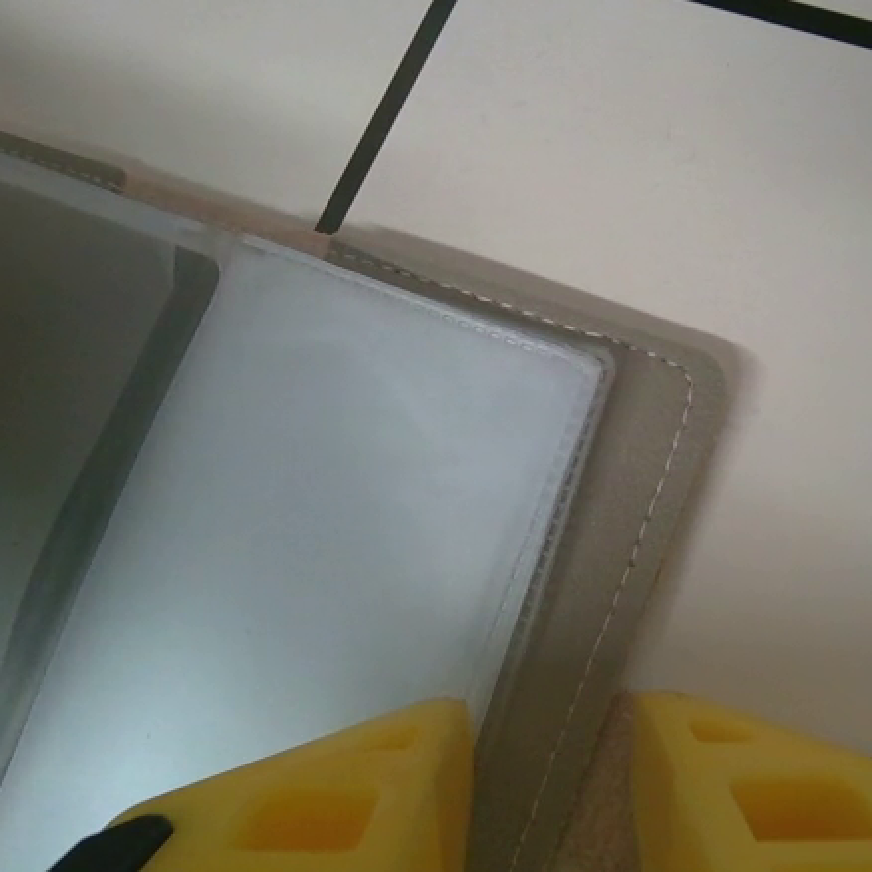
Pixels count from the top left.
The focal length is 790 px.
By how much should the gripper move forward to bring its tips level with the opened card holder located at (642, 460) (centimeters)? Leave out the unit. 1.9
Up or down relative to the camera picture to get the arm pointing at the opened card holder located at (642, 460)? up
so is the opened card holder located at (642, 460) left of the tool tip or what no
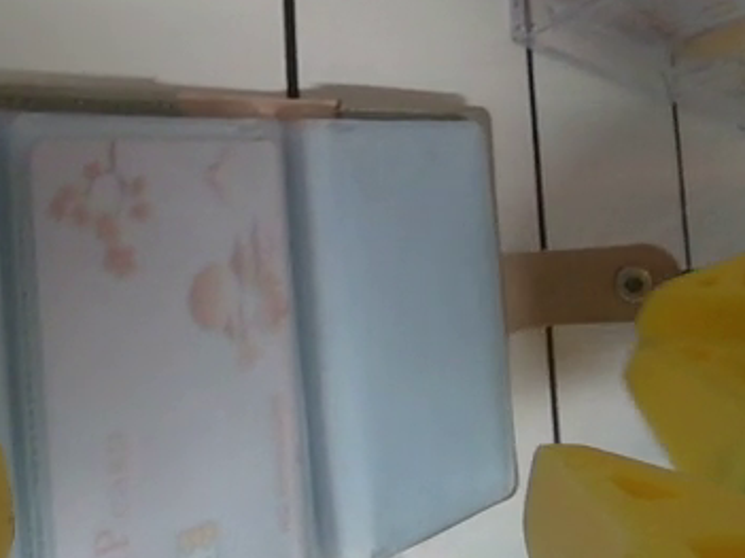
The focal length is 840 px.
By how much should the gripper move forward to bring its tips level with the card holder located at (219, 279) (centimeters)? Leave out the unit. 6.6
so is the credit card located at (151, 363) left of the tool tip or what yes
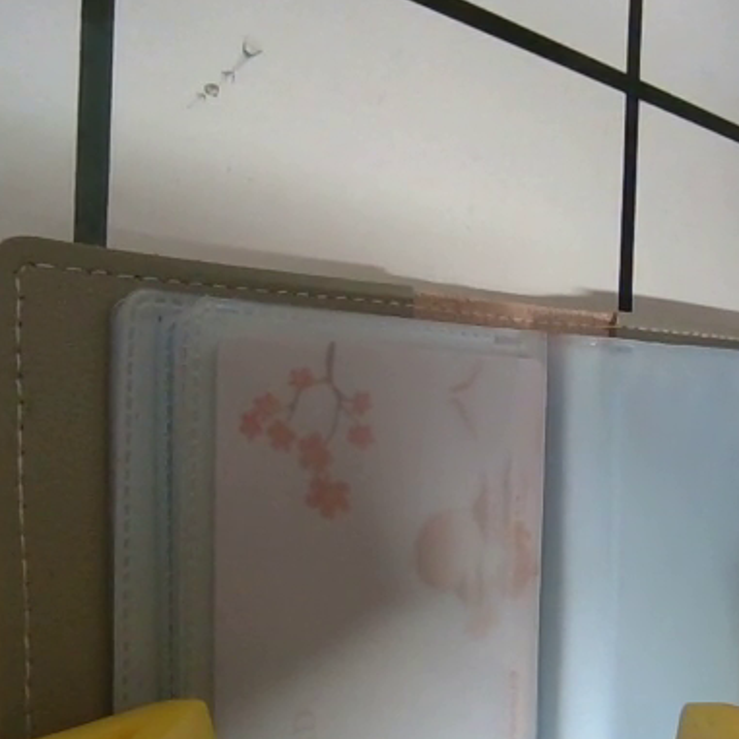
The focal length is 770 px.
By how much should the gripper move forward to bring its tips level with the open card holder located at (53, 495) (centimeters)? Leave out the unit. 1.2
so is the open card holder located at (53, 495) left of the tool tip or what yes
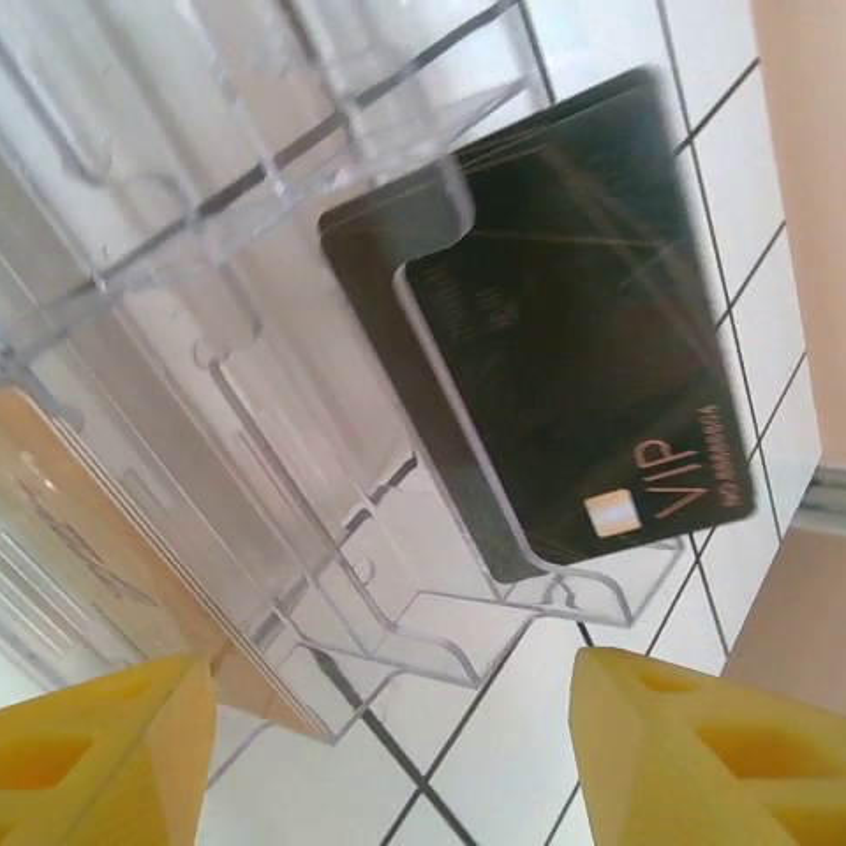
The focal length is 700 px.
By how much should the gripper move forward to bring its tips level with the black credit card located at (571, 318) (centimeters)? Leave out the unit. 3.9
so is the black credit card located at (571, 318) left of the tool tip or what no
